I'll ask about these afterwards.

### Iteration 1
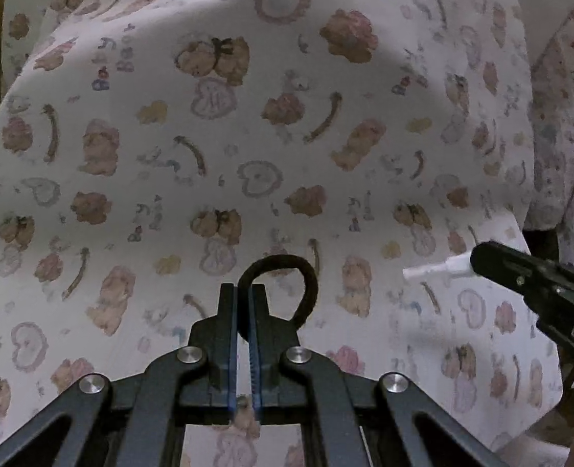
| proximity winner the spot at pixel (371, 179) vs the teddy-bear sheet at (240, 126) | the teddy-bear sheet at (240, 126) |
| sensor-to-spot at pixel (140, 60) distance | 12.6 centimeters |
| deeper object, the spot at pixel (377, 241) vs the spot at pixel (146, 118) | the spot at pixel (377, 241) |

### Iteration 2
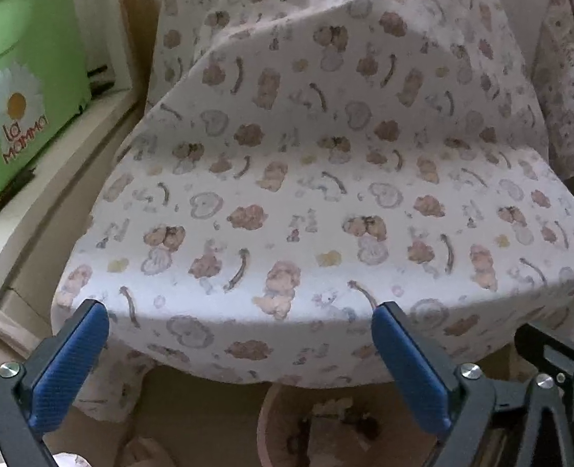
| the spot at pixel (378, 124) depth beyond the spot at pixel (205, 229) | 9.3 centimeters |
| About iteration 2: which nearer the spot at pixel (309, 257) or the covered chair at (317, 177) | the spot at pixel (309, 257) |
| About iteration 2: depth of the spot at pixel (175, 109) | 30.9 centimeters |
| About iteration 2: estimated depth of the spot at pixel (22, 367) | 5.6 centimeters |
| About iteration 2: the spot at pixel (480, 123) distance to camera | 34.8 centimeters |
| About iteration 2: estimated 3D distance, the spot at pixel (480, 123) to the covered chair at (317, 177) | 25.5 centimeters |
